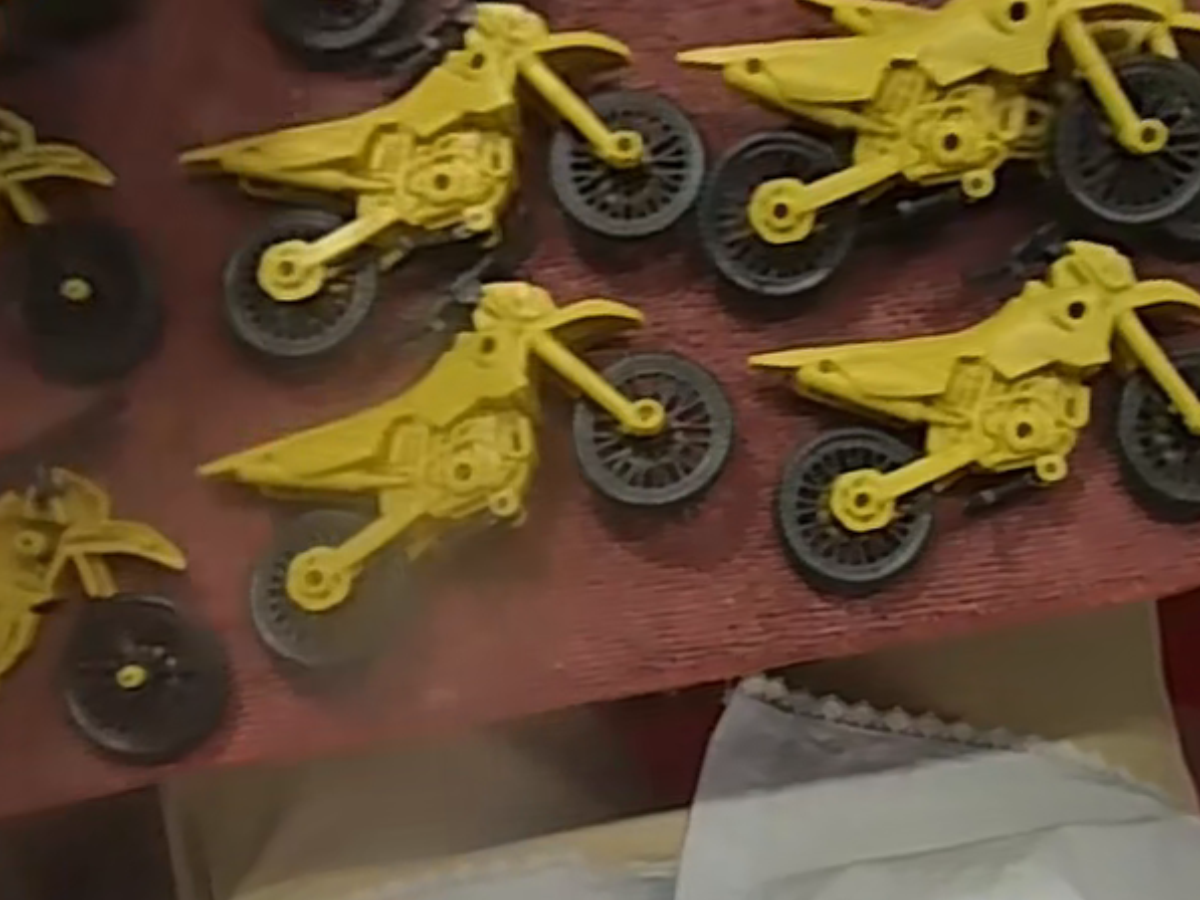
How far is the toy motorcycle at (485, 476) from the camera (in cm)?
30.2
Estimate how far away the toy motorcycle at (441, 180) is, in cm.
30.7
